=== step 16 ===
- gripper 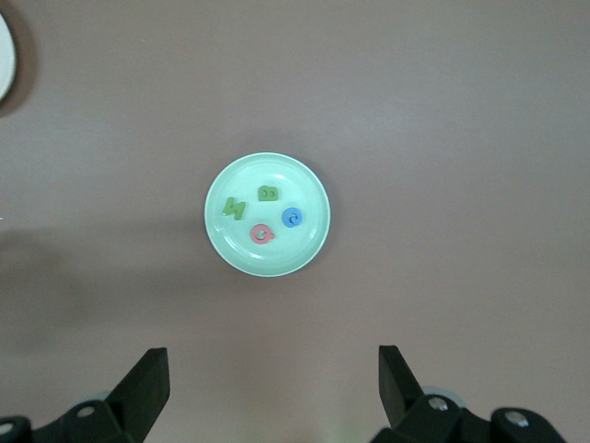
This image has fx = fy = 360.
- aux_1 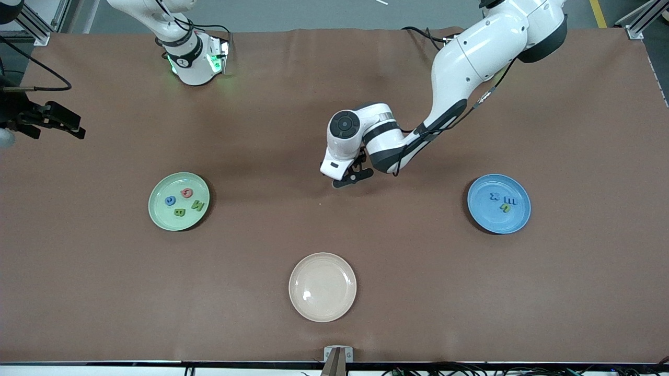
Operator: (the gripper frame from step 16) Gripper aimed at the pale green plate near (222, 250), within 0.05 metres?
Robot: nope
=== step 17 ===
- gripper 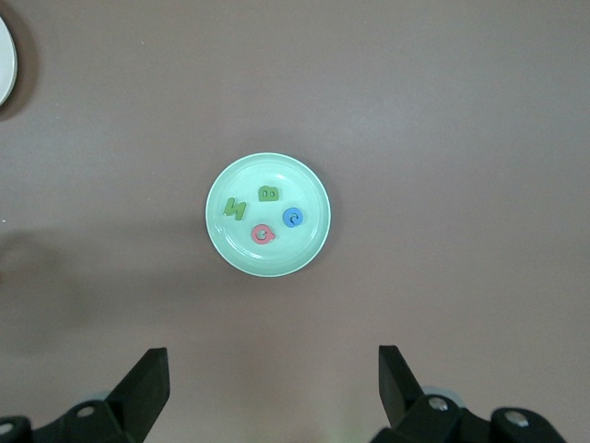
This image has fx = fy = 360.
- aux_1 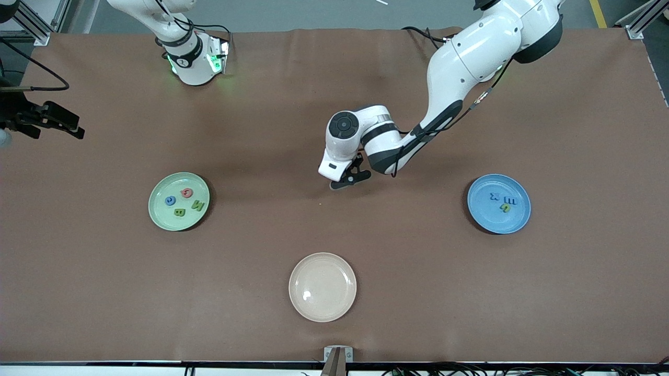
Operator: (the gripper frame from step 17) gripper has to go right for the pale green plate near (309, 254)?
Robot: yep
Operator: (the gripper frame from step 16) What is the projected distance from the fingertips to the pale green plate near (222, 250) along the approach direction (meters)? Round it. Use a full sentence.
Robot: The axial distance from the jaws to the pale green plate near (222, 250) is 0.41 metres.
